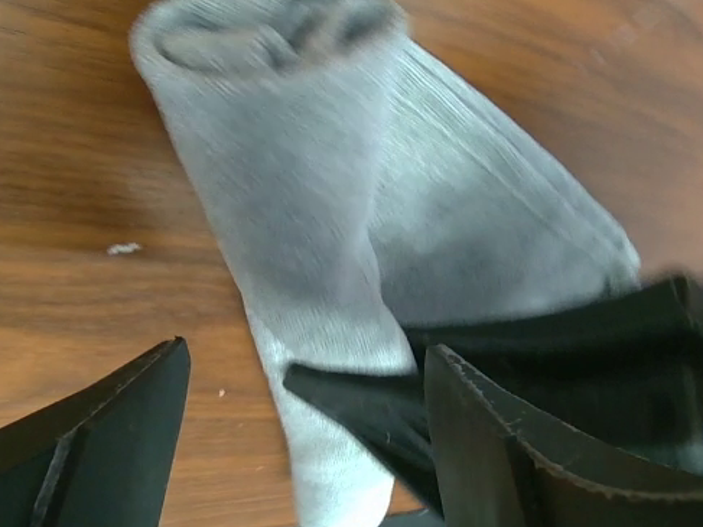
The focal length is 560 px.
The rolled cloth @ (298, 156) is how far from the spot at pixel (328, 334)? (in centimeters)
6.1 cm
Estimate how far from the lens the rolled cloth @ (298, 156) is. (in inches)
Its depth is about 5.4 in.
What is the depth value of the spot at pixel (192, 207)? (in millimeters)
155 mm.
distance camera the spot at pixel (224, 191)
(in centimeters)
13.9 cm.
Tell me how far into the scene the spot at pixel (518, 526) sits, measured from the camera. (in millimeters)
Roughly 77 mm from the viewpoint.
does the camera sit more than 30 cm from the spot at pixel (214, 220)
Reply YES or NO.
NO
